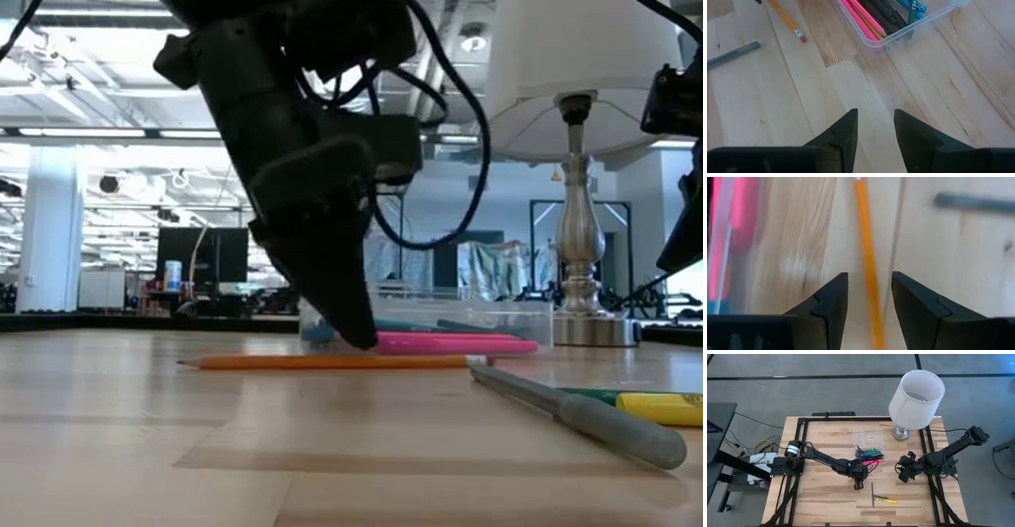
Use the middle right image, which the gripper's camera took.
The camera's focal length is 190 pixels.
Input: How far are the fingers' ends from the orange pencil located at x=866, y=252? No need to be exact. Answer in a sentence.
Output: The distance separating the orange pencil located at x=866, y=252 from the fingertips is 2 cm.
